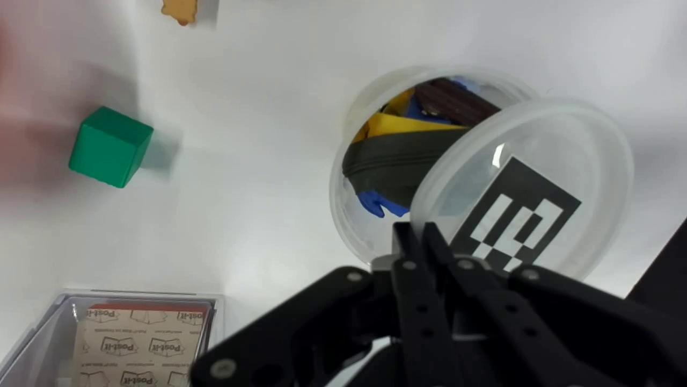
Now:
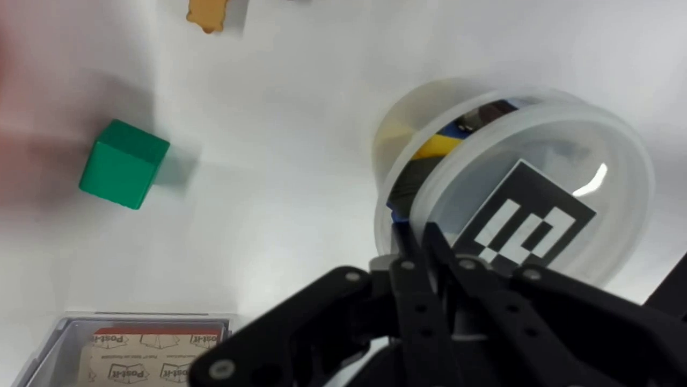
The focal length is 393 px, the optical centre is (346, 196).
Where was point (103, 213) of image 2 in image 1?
[95, 194]
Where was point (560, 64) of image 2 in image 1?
[522, 53]
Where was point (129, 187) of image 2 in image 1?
[113, 166]
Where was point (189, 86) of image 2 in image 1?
[169, 75]
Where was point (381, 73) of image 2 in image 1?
[348, 62]
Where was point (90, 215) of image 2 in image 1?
[83, 196]
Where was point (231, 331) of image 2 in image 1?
[216, 310]
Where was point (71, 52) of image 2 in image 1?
[62, 44]
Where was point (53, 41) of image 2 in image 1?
[46, 34]
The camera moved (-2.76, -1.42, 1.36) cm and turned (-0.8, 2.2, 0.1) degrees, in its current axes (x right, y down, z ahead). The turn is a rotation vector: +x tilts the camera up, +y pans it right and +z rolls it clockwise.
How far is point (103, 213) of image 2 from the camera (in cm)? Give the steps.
Match in image 1: (95, 194)
Lens distortion: small
Corrected for the turn = (95, 194) rotated by (0.8, -2.2, -0.1) degrees = (73, 189)
Shift in x = 73 − 103 = -30 px
Pixels from centre = 73 − 346 = -273 px
Depth = (focal length × move right − pixels from centre × move ahead) ÷ shift = (393 × (-2.76) − (-273) × 1.36) ÷ (-30) = (-1084.68 − (-371.28)) ÷ (-30) = -713.4 ÷ (-30) = 23.8 cm
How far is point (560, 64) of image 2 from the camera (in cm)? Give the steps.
Match in image 1: (522, 53)
Lens distortion: small
Corrected for the turn = (522, 53) rotated by (0.8, -2.2, -0.1) degrees = (505, 49)
Shift in x = 505 − 560 = -55 px
Pixels from centre = 505 − 346 = 159 px
Depth = (focal length × move right − pixels from centre × move ahead) ÷ shift = (393 × (-2.76) − 159 × 1.36) ÷ (-55) = (-1084.68 − 216.24) ÷ (-55) = -1300.92 ÷ (-55) = 23.7 cm
